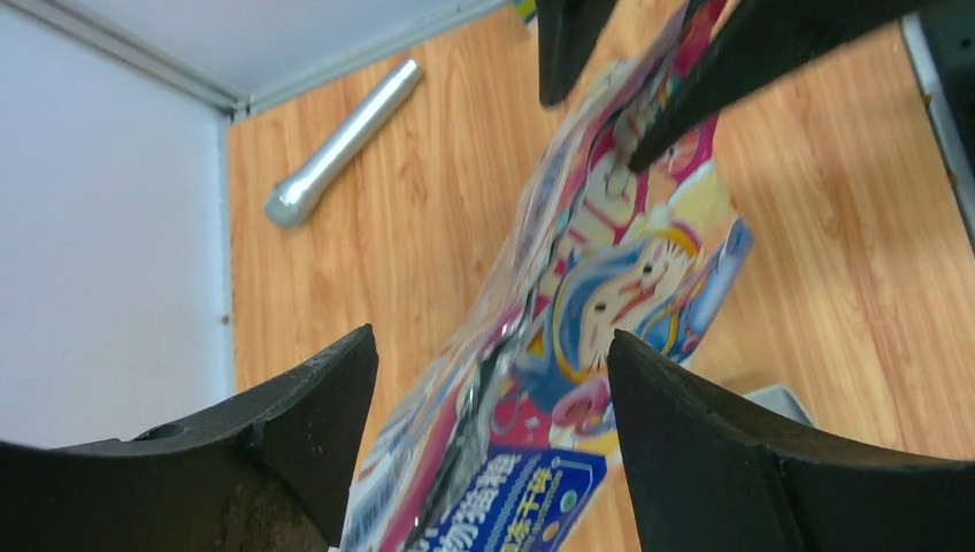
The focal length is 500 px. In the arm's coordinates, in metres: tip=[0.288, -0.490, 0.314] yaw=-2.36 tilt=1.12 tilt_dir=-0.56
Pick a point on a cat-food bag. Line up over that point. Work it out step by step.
Cat-food bag: pixel (624, 252)
Where the gripper would land: (553, 347)
Gap right in the image ≈ 0.029 m
Gap up in the image ≈ 0.038 m
Image right, in the arm's axes = (cos(yaw), sin(yaw)) = (cos(-2.36), sin(-2.36)) = (-0.710, -0.704)
Image up, in the arm's axes = (-sin(yaw), cos(yaw)) = (0.704, -0.710)
Move = gap right * image right + gap up * image up = 0.029 * (-0.710, -0.704) + 0.038 * (0.704, -0.710) = (0.006, -0.047) m
Target = tip + move = (0.288, -0.490) + (0.006, -0.047) = (0.294, -0.537) m
Length of the move = sqrt(0.006^2 + (-0.047)^2) = 0.047 m
Lined up before the move (within 0.02 m)? 0.047 >= 0.02, so no
